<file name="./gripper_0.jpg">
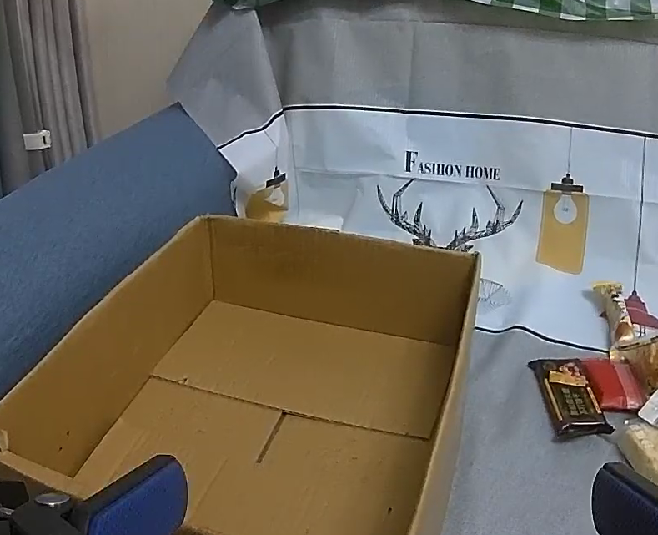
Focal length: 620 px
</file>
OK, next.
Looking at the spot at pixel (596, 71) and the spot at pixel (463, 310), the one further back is the spot at pixel (596, 71).
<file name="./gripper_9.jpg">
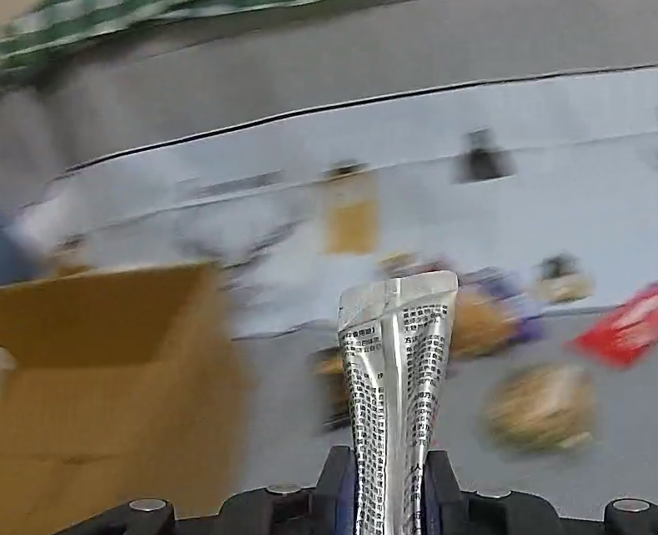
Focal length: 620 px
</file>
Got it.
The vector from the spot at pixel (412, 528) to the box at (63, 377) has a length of 56.6 cm.
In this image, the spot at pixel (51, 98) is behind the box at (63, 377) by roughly 21.1 cm.
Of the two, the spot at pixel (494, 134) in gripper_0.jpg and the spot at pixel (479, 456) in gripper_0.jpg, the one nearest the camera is the spot at pixel (479, 456) in gripper_0.jpg.
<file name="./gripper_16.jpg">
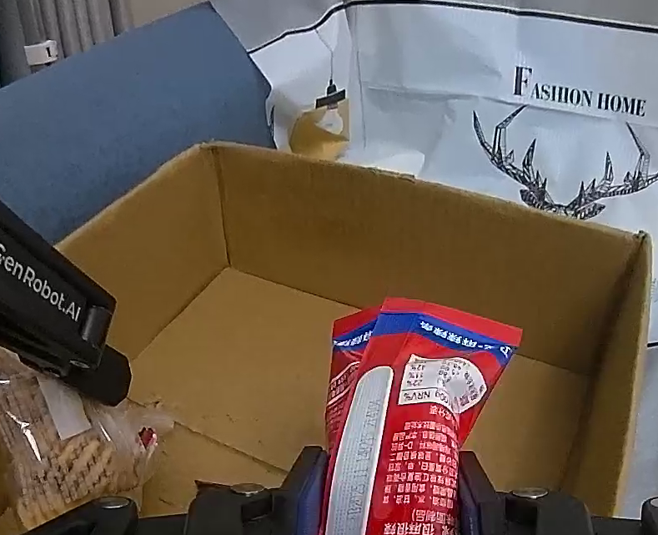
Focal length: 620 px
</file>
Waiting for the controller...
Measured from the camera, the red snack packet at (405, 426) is 12.7 cm away.
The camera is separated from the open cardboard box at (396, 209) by 34.8 cm.
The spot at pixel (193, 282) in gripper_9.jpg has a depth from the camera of 53.8 cm.
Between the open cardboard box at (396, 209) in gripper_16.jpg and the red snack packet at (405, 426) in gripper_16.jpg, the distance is 23.2 cm.
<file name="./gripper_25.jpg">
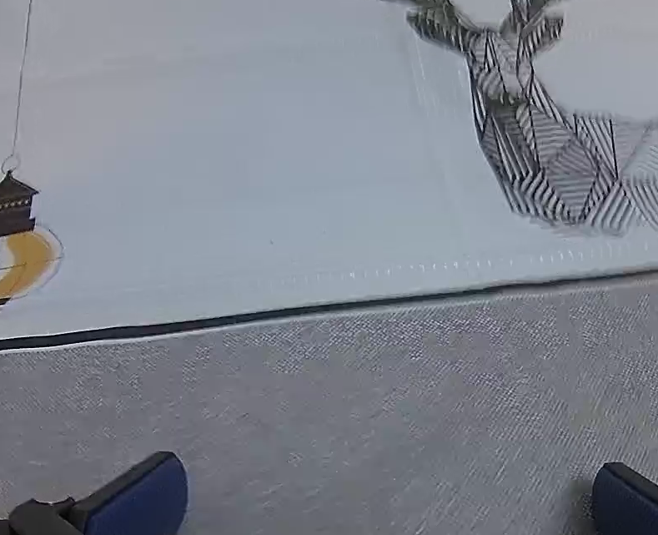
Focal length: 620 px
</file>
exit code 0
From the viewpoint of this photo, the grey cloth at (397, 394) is 16.2 cm away.
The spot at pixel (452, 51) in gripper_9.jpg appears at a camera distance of 71.6 cm.
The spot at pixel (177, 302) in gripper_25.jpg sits 19.8 cm from the camera.
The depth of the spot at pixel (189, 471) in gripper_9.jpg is 40.6 cm.
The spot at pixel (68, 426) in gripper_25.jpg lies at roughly 15.6 cm from the camera.
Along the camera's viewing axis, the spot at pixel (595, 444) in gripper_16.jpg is 25.0 cm out.
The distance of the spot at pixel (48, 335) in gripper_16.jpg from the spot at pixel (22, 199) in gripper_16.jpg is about 23.7 cm.
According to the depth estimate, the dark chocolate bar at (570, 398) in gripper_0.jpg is 52.8 cm from the camera.
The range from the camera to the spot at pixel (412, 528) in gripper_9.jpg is 10.5 cm.
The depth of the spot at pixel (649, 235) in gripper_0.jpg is 68.7 cm.
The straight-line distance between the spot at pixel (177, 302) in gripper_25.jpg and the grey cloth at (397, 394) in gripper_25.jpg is 7.9 cm.
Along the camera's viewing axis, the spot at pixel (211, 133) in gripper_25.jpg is 24.8 cm out.
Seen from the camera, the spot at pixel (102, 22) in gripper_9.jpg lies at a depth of 75.3 cm.
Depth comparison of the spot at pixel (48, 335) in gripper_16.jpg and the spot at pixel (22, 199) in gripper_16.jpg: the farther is the spot at pixel (22, 199) in gripper_16.jpg.
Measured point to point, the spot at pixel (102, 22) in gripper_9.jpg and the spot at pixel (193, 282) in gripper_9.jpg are 44.5 cm apart.
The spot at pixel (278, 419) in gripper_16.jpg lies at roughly 33.2 cm from the camera.
